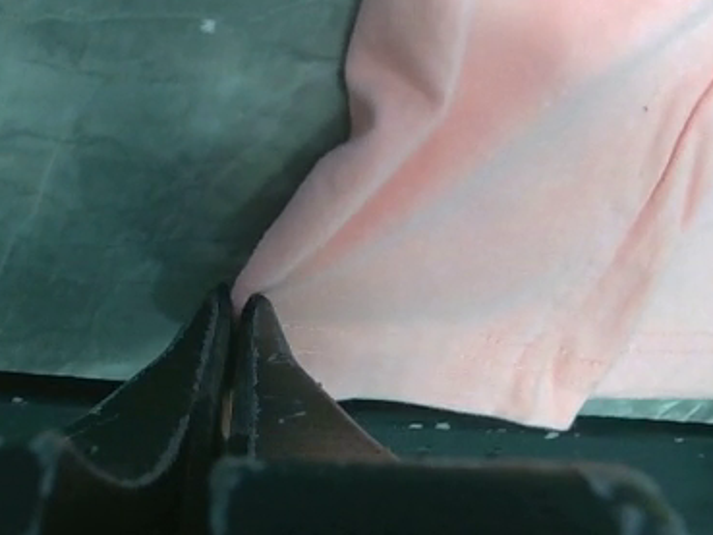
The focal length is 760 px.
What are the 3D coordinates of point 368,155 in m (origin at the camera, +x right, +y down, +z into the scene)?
(0.002, -0.022, 0.145)

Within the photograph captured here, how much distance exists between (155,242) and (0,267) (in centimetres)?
2.9

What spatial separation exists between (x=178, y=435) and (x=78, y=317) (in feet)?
0.260

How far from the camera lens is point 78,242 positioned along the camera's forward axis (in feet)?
0.451

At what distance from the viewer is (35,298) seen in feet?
0.462

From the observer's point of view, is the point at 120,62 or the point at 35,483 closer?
the point at 35,483

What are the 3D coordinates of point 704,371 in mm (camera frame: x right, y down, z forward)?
(112, 33, 260)

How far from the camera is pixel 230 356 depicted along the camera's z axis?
11.2 centimetres

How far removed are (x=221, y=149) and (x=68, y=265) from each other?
3.7 centimetres

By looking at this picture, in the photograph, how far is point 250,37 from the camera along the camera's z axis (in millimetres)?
128

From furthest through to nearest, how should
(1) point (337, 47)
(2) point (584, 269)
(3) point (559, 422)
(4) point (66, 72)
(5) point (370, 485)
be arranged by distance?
(3) point (559, 422)
(2) point (584, 269)
(1) point (337, 47)
(4) point (66, 72)
(5) point (370, 485)

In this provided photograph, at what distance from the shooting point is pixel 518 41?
0.491 ft

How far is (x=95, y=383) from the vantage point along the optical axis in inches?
6.34

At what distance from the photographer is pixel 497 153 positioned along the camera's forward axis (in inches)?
6.37

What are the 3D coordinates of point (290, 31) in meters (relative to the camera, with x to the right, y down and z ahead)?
(-0.012, -0.042, 0.131)

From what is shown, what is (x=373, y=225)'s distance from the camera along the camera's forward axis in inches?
6.23

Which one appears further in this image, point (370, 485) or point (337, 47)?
point (337, 47)

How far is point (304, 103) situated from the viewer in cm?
14.1

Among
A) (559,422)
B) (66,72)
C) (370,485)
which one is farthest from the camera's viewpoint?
(559,422)

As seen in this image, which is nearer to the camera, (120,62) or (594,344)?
(120,62)

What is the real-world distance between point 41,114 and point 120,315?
0.049m

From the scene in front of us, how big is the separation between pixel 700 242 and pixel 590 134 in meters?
0.070
